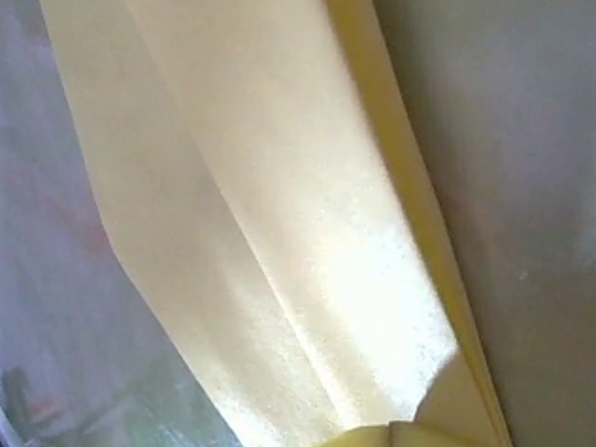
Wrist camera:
Query: From pixel (236, 97), how far is pixel (487, 131)? (Unit: metres)
Result: 0.043
Query: Depth check: is pixel (487, 131) in front of pixel (89, 106) from the camera's point of view? (yes/no)
Result: Yes
Query: How far into the scene is pixel (404, 272), counting from the camera? (Unit: metres)
Result: 0.083
Query: Find the real distance, not the image one, between pixel (76, 315) and pixel (532, 87). (Unit: metres)
Result: 0.171
Query: Tell me how far it is between pixel (404, 272) and pixel (385, 80). (Unit: metres)
Result: 0.022
Query: Pixel (236, 97) closer than 0.049 meters to the lens? (yes/no)
Result: No
